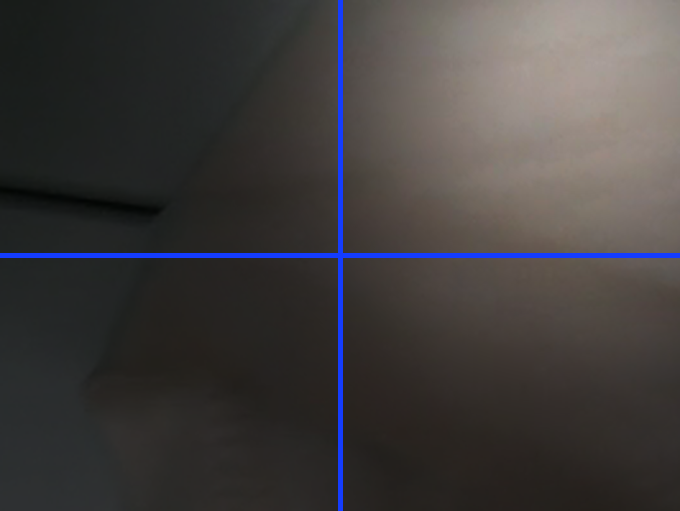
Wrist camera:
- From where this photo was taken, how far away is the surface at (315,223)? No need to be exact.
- 17 centimetres
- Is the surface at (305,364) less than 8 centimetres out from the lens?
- no
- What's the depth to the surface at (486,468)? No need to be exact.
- 16 centimetres
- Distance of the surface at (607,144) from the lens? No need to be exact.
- 16 centimetres
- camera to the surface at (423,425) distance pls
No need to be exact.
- 16 centimetres
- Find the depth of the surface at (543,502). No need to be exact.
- 16 centimetres
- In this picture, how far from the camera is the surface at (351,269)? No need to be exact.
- 17 centimetres
